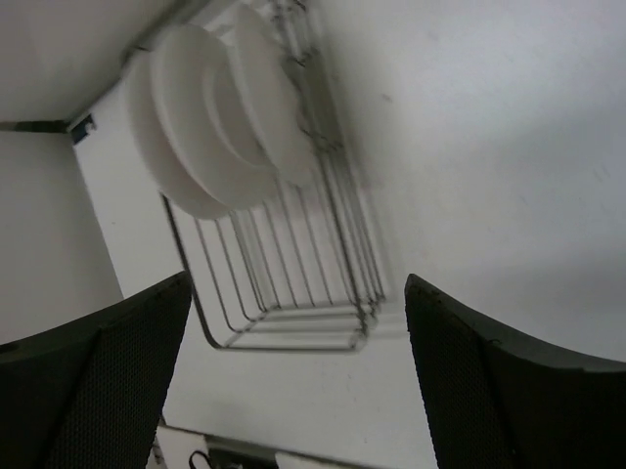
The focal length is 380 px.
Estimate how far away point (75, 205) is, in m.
0.87
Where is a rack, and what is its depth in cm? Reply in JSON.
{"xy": [291, 282], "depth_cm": 56.0}
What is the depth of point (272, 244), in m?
0.57
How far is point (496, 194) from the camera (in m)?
0.38
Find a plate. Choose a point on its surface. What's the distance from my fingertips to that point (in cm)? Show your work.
Where the fingertips would meet: at (297, 283), depth ≈ 14.9 cm
Plate: at (172, 180), depth ≈ 39.8 cm
Ahead = object depth - fingertip depth = 39.8 - 14.9 = 24.9 cm
Right of the fingertips ≈ -14.0 cm
Down from the fingertips ≈ -7.9 cm
Distance = sqrt(ahead^2 + right^2 + down^2) = sqrt(24.9^2 + (-14.0)^2 + (-7.9)^2) = 29.6 cm
